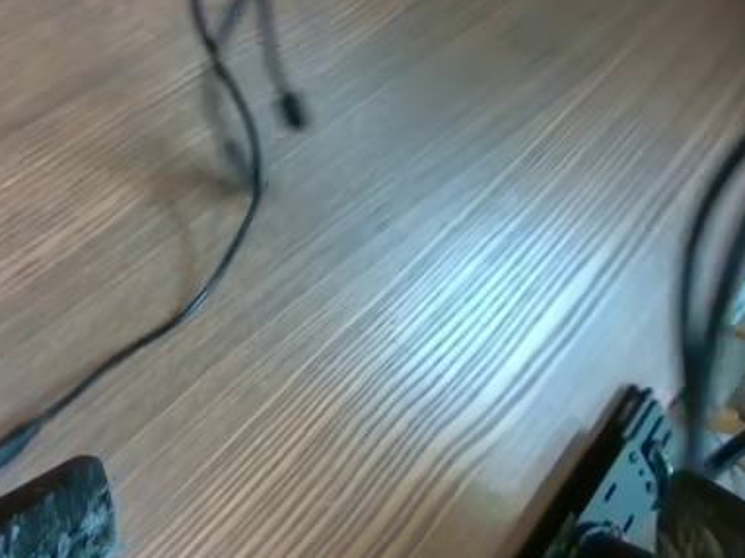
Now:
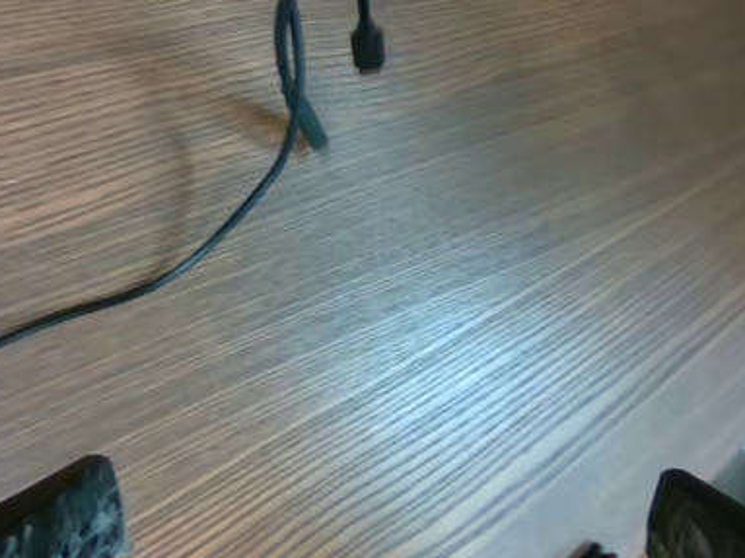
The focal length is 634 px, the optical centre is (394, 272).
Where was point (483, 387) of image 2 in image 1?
[483, 273]
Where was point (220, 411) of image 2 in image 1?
[266, 344]
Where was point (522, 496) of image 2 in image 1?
[549, 358]
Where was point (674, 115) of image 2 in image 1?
out of view
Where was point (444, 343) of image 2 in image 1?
[436, 243]
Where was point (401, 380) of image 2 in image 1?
[408, 283]
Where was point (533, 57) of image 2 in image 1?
out of view
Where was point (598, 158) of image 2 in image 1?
[525, 47]
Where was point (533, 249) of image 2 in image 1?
[491, 143]
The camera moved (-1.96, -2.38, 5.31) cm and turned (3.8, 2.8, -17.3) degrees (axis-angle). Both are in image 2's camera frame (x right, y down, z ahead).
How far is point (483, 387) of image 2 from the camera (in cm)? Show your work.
Same point in image 1: (483, 273)
Lens distortion: small
With the camera's turn undone = (483, 273) rotated by (-3.8, -2.8, 17.3) degrees = (442, 336)
Parallax in y = 336 - 387 = -51 px
Pixels from centre = 336 - 272 = 64 px
Depth = (focal length × move down - pixels from centre × move ahead) / parallax = (634 × (-2.38) - 64 × 5.31) / (-51) = (-1508.92 - 339.84) / (-51) = -1848.76 / (-51) = 36.3 cm
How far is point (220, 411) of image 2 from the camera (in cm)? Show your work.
Same point in image 1: (266, 344)
Lens distortion: small
With the camera's turn undone = (266, 344) rotated by (-3.8, -2.8, 17.3) degrees = (210, 340)
Parallax in y = 340 - 411 = -71 px
Pixels from centre = 340 - 272 = 68 px
Depth = (focal length × move down - pixels from centre × move ahead) / parallax = (634 × (-2.38) - 68 × 5.31) / (-71) = (-1508.92 - 361.08) / (-71) = -1870 / (-71) = 26.3 cm
